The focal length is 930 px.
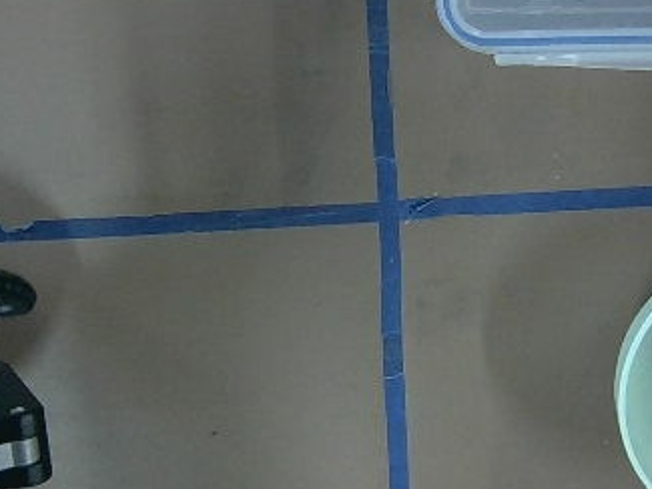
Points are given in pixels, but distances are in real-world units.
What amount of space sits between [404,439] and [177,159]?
182mm

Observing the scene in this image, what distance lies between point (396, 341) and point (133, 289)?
134mm

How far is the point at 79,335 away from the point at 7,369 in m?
0.108

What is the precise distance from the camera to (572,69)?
1.461 ft

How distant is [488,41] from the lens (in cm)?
36.7

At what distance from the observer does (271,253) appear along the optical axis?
18.20 inches

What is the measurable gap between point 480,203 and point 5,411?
241mm

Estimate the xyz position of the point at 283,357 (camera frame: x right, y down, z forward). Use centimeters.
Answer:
(-2.1, 5.7, 47.2)

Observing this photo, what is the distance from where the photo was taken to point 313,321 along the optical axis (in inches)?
18.44

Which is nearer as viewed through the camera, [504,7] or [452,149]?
[504,7]

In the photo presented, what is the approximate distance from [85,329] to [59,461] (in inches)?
2.84

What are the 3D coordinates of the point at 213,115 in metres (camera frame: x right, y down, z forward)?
(-0.054, -0.063, 0.451)

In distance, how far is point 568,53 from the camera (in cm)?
37.2

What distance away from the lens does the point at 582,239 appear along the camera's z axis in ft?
1.507

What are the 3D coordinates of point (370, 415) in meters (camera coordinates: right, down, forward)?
(0.022, 0.087, 0.477)

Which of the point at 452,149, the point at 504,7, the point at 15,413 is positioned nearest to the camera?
the point at 15,413

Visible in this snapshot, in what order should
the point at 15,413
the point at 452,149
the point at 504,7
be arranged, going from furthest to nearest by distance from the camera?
the point at 452,149 > the point at 504,7 > the point at 15,413

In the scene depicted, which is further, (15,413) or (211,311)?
(211,311)

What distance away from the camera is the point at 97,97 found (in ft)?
1.476

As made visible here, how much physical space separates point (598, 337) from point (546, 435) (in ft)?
0.188

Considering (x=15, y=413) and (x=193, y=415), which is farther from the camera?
(x=193, y=415)

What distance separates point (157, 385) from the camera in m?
0.475

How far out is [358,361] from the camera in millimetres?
472
